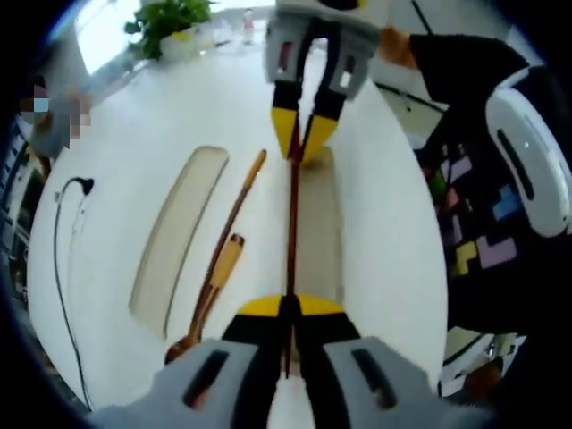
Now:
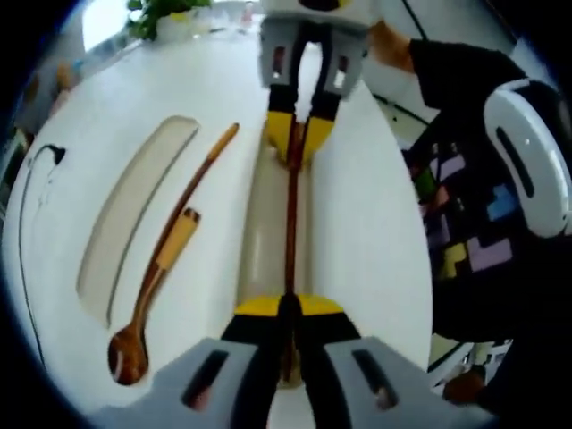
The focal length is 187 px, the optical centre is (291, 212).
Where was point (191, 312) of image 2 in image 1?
hidden
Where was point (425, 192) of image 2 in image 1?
[437, 193]
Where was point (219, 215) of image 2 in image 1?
[261, 238]
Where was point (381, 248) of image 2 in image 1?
[399, 253]
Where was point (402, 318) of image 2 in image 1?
[419, 313]
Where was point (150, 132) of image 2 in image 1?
[181, 163]
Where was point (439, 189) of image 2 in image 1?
[449, 191]
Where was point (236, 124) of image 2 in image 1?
[263, 151]
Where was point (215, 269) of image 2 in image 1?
[262, 283]
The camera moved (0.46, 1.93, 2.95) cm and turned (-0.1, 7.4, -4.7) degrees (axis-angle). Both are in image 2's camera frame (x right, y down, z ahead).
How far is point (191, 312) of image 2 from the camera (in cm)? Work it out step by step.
Same point in image 1: hidden, so can't triangulate
Depth by eye ≈ 10.9 cm
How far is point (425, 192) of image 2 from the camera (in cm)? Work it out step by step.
Same point in image 1: (437, 193)
Lens distortion: too large to triangulate
Depth by eye ≈ 21.7 cm
